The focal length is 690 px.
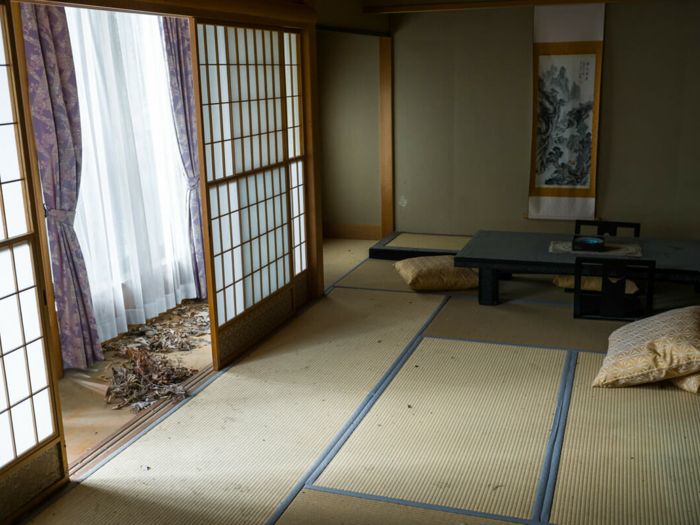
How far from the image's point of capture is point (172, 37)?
206 inches

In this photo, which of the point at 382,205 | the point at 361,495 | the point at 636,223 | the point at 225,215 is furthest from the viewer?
the point at 382,205

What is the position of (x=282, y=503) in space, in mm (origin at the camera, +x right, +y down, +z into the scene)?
(-285, 1016, 2934)

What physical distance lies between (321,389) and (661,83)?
14.7 ft

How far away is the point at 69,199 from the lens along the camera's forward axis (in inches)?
171

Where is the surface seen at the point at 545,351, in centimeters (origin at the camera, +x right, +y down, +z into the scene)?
(125, 57, 443)

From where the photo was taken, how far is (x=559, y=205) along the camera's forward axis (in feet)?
22.4

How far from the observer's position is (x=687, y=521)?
270cm

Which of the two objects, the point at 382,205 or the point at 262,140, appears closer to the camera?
the point at 262,140

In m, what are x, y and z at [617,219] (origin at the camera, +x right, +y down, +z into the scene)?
(2.59, -0.42, 6.68)

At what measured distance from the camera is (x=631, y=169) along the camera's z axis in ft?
21.5

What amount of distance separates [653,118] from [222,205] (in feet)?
14.0

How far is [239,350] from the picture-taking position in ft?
15.0

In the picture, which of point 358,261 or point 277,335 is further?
point 358,261

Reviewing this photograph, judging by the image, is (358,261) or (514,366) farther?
(358,261)

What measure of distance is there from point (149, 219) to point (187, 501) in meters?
2.78

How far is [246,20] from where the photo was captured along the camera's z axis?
439cm

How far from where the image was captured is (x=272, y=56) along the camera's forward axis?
16.1 feet

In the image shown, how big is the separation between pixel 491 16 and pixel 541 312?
314 centimetres

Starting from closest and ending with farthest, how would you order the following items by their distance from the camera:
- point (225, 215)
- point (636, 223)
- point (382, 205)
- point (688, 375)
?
1. point (688, 375)
2. point (225, 215)
3. point (636, 223)
4. point (382, 205)

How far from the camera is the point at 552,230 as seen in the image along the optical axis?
6912 millimetres

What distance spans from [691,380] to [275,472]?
227cm

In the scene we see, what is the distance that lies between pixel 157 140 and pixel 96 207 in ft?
2.84
